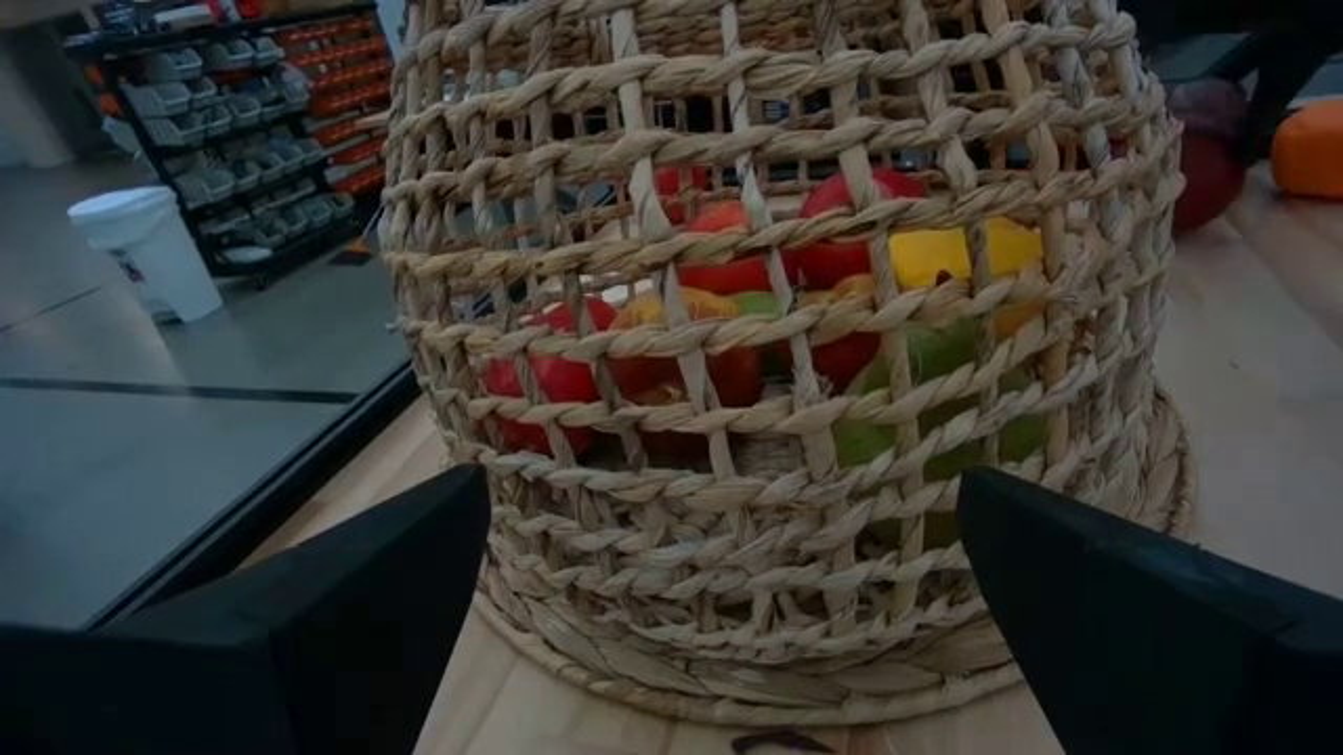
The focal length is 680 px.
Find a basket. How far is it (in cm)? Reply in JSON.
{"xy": [725, 433], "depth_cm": 18.5}
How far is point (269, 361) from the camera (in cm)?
311.9
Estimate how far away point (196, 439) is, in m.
2.60
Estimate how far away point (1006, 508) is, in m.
0.10
